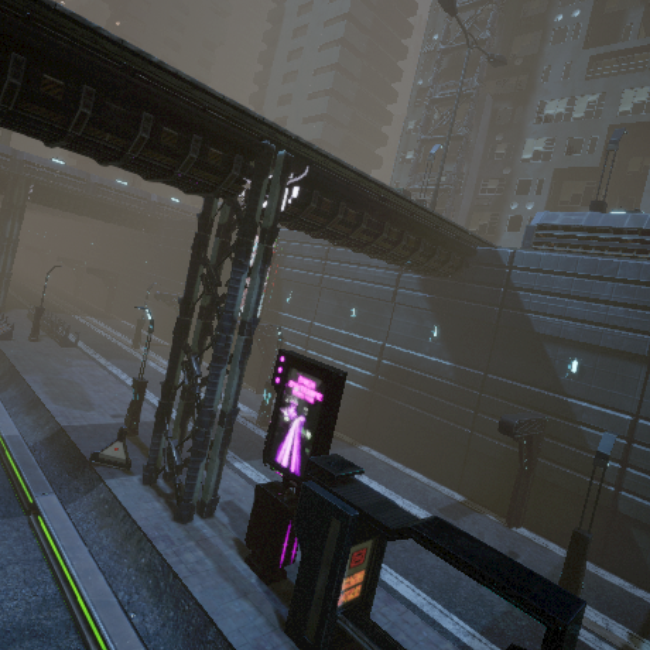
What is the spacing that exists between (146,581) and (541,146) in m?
37.8

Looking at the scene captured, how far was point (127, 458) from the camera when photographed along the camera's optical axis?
1674cm

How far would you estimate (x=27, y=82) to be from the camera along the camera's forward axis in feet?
28.3

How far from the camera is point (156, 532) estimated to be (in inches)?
531

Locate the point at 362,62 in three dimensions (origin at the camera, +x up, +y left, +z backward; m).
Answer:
(32.37, -4.51, -54.32)

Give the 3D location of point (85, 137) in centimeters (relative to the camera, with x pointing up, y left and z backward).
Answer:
(438, 561, -1011)

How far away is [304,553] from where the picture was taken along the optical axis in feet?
35.4

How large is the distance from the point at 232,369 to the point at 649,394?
51.4 feet

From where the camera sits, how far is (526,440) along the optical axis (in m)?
19.1

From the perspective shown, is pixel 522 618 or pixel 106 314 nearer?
pixel 522 618

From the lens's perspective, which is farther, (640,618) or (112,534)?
(640,618)

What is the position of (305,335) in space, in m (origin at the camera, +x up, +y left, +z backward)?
(-0.64, 1.35, -30.34)

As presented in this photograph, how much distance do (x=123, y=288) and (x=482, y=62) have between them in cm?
4261

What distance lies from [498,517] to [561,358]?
297 inches

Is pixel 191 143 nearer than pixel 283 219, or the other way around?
pixel 191 143

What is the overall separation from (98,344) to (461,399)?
28099 millimetres

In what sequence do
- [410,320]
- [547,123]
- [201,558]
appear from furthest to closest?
1. [547,123]
2. [410,320]
3. [201,558]

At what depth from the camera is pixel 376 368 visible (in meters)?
26.2

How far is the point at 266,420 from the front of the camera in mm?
25203

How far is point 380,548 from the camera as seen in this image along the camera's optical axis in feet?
36.7

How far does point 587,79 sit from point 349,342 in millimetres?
27373

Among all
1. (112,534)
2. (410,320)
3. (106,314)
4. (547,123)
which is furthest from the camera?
(106,314)

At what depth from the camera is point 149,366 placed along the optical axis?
32.4 m
